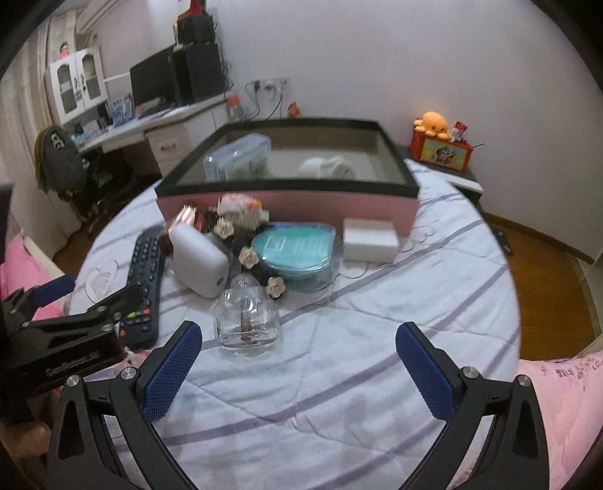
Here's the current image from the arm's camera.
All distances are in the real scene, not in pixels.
Measure how far the point at [359, 302] and the point at [399, 114] are from each other. Tell me briefly.
Around 134.5 cm.
Measure how far the point at [158, 223] and the point at [440, 155] are from each other. Tell me briefly.
Around 126.9 cm.
Measure how far the point at [131, 121] and the point at [403, 202] are from each other. Tell me briefly.
Around 200.8 cm.
